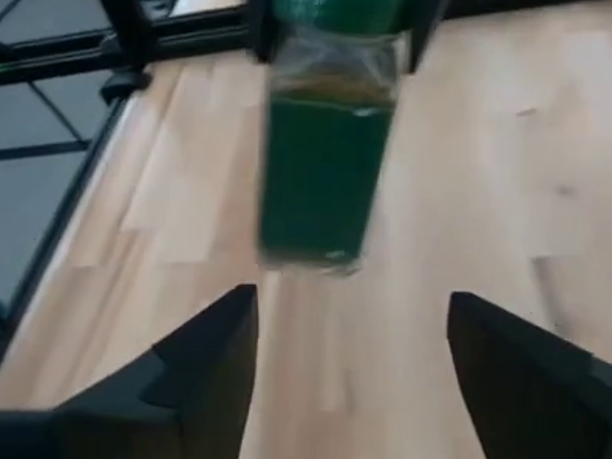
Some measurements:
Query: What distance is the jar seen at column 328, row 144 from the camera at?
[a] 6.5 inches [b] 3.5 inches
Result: a
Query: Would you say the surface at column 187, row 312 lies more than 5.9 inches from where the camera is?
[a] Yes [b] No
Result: a
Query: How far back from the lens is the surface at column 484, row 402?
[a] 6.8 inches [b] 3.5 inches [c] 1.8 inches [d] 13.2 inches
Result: b
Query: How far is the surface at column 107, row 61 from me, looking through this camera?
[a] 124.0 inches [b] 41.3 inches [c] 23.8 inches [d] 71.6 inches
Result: c
